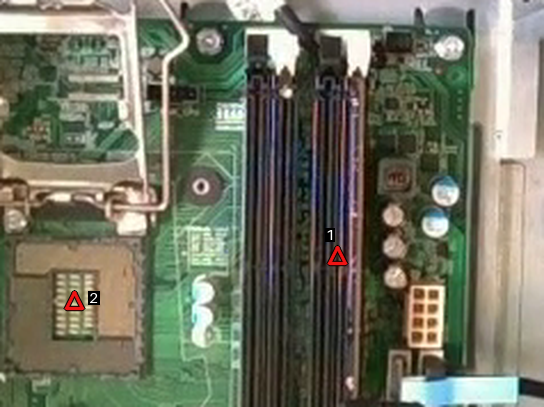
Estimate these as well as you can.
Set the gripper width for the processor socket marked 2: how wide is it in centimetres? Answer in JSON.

{"value_cm": 4}

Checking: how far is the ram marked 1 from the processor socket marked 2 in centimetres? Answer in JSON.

{"value_cm": 8}

